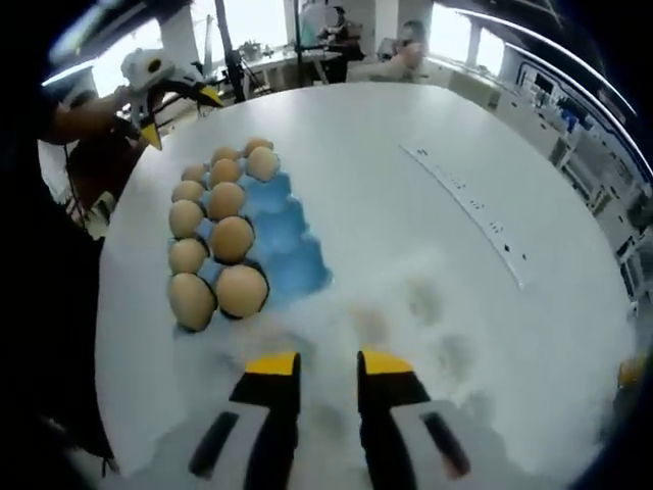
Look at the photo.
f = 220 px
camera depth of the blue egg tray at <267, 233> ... 18 cm
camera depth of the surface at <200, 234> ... 17 cm
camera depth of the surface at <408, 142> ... 32 cm
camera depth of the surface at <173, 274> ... 15 cm
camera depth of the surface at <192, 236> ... 18 cm
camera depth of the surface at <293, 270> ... 16 cm
